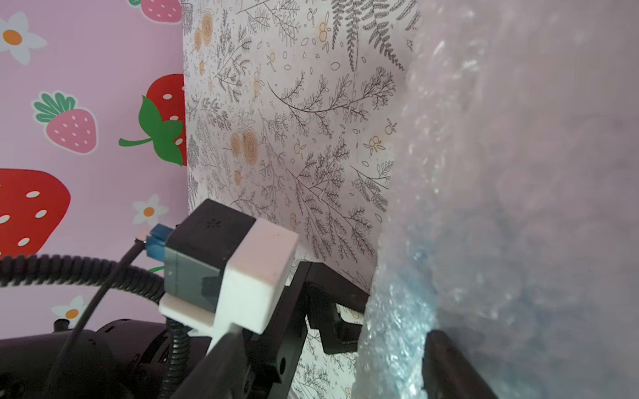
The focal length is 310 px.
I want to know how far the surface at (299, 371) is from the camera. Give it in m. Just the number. 0.343
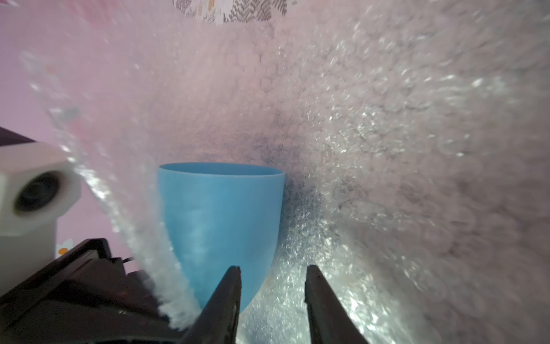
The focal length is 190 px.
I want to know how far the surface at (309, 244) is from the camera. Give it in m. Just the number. 0.135
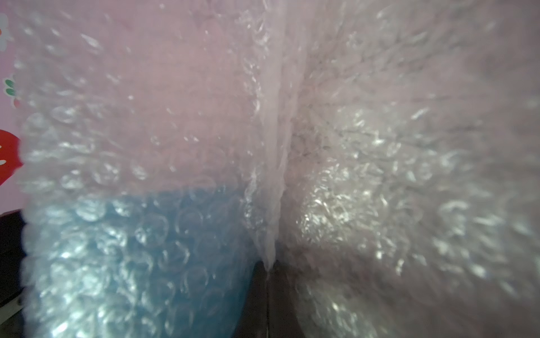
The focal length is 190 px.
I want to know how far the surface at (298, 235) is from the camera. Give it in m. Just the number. 0.089
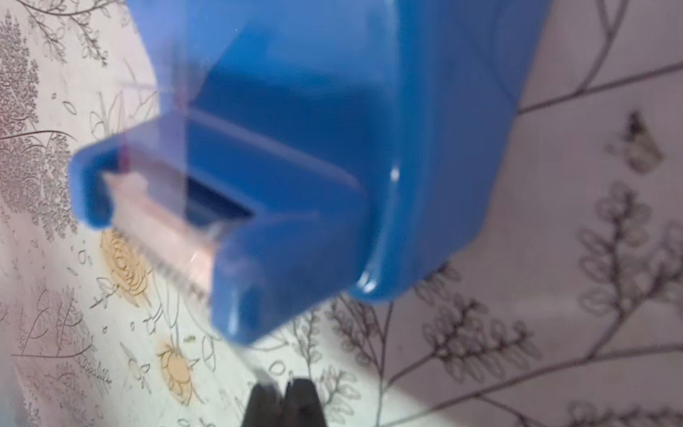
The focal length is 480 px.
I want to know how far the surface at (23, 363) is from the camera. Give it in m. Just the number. 0.271
